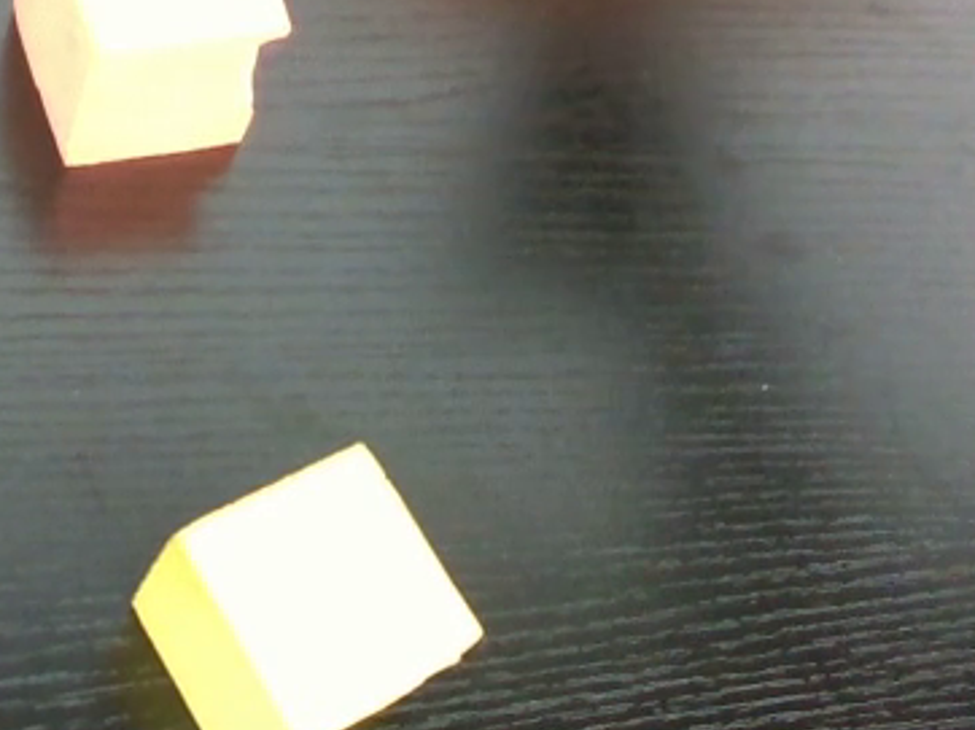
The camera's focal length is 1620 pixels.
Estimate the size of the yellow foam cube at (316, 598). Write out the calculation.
Real size ≈ 4.8 cm
Edges: (175, 678), (424, 539)
Size in pixels = sqrt((424 - 175)^2 + (678 - 539)^2) = 285 px
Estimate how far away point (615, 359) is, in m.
0.327
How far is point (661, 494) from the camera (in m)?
0.317
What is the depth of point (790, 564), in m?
0.318
